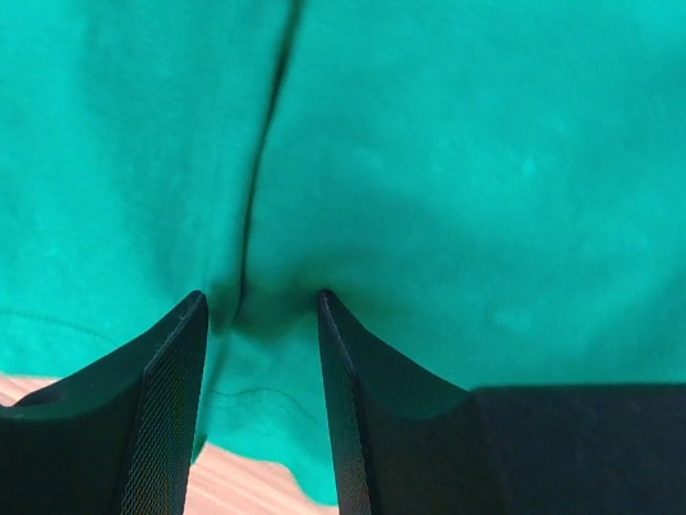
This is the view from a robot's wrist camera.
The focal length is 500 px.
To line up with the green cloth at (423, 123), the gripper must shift right.
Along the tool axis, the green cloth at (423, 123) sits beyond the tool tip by 0.02 meters.
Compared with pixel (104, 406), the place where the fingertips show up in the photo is higher.
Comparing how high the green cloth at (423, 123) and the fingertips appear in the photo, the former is higher.
